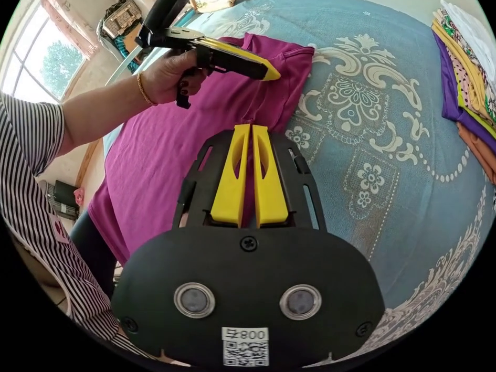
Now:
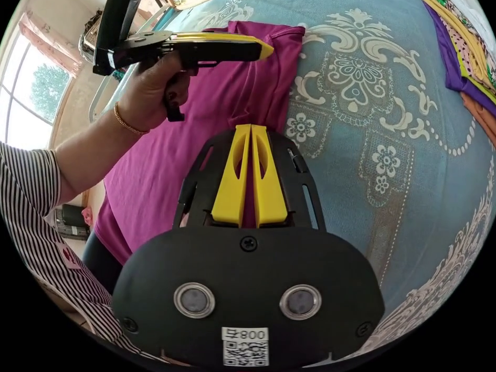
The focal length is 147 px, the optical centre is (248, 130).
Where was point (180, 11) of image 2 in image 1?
[200, 13]
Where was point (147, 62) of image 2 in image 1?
moved
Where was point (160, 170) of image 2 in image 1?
[163, 161]
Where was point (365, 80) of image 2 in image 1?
[361, 103]
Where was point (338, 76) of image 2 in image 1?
[337, 97]
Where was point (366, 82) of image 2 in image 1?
[362, 105]
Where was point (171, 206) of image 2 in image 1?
[169, 196]
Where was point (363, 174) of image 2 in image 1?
[347, 188]
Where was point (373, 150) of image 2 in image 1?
[359, 167]
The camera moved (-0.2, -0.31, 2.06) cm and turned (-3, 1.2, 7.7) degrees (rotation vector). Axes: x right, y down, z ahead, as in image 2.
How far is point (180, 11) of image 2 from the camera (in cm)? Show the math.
Match in image 1: (200, 13)
Lens distortion: too large to triangulate
Estimated depth ≈ 55.7 cm
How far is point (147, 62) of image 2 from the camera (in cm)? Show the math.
Match in image 1: it moved, so can't triangulate
Estimated depth ≈ 11.8 cm
